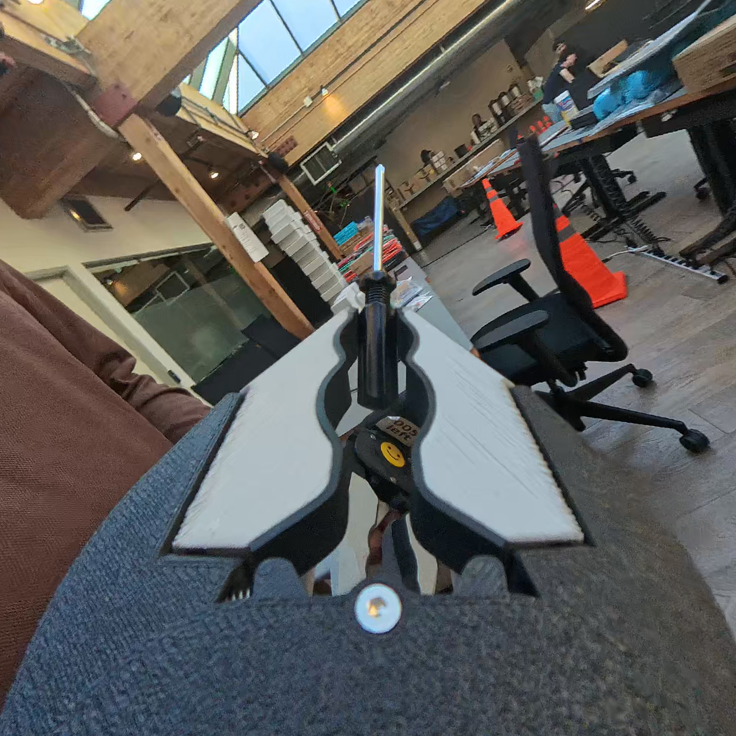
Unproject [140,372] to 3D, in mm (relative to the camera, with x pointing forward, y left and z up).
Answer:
(3738, 2068, -16)

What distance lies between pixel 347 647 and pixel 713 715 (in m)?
0.04

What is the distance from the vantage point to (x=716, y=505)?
1.04 m

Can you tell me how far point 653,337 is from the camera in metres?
1.70

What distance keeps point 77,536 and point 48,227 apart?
14.707 ft

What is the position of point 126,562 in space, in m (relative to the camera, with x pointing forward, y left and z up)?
(0.063, 0.036, -0.029)

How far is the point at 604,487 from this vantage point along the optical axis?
0.237ft

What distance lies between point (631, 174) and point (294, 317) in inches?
130.58

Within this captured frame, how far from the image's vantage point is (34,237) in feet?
11.19

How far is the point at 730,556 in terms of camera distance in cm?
94.0

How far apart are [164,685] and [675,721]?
56 mm

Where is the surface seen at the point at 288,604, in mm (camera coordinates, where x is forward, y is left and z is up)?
(54, 10, -30)

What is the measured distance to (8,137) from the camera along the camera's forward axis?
3169 mm

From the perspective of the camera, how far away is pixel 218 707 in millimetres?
45

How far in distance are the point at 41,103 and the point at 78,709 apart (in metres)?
4.41

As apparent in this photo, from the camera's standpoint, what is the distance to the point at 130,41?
288.4cm

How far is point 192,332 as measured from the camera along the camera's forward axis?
4.71 m
